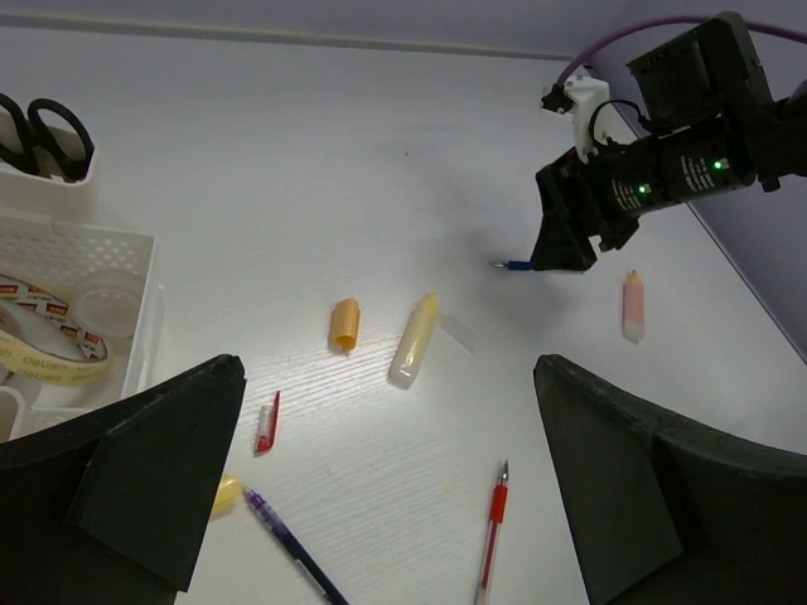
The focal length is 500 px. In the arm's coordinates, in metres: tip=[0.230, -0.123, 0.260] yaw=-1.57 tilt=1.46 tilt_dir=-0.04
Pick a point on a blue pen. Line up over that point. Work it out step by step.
Blue pen: at (320, 582)
Going straight down, the gripper lands at: (280, 511)
Gap right in the picture ≈ 0.033 m
Gap up in the picture ≈ -0.045 m
Picture right, in the arm's axes = (cos(yaw), sin(yaw)) = (cos(-1.57), sin(-1.57)) = (0.001, -1.000)
Picture up, in the arm's axes = (-sin(yaw), cos(yaw)) = (1.000, 0.001)
Move = gap right × picture right + gap up × picture up = 0.033 × (0.001, -1.000) + (-0.045) × (1.000, 0.001) = (-0.045, -0.033) m
Target = tip + move = (0.230, -0.123) + (-0.045, -0.033) = (0.185, -0.156) m
Distance to move = √((-0.045)² + (-0.033)²) = 0.056 m
Lined up before moving (within 0.02 m)? 0.056 ≥ 0.02, so no
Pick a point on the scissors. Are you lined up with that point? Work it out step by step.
Scissors: at (34, 135)
Going straight down, the gripper lands at: (280, 511)
Gap right in the picture ≈ -0.180 m
Gap up in the picture ≈ 0.171 m
Picture right, in the arm's axes = (cos(yaw), sin(yaw)) = (cos(-1.57), sin(-1.57)) = (0.001, -1.000)
Picture up, in the arm's axes = (-sin(yaw), cos(yaw)) = (1.000, 0.001)
Move = gap right × picture right + gap up × picture up = -0.180 × (0.001, -1.000) + 0.171 × (1.000, 0.001) = (0.171, 0.180) m
Target = tip + move = (0.230, -0.123) + (0.171, 0.180) = (0.401, 0.057) m
Distance to move = √(0.171² + 0.180²) = 0.248 m
Lined up (within 0.02 m)? 0.248 ≥ 0.02, so no
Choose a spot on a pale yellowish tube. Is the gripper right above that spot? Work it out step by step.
Pale yellowish tube: at (405, 368)
Going straight down, the gripper lands at: (280, 511)
Gap right in the picture ≈ 0.094 m
Gap up in the picture ≈ 0.125 m
Picture right, in the arm's axes = (cos(yaw), sin(yaw)) = (cos(-1.57), sin(-1.57)) = (0.001, -1.000)
Picture up, in the arm's axes = (-sin(yaw), cos(yaw)) = (1.000, 0.001)
Move = gap right × picture right + gap up × picture up = 0.094 × (0.001, -1.000) + 0.125 × (1.000, 0.001) = (0.125, -0.094) m
Target = tip + move = (0.230, -0.123) + (0.125, -0.094) = (0.355, -0.217) m
Distance to move = √(0.125² + (-0.094)²) = 0.156 m
Lined up (within 0.02 m)? 0.156 ≥ 0.02, so no
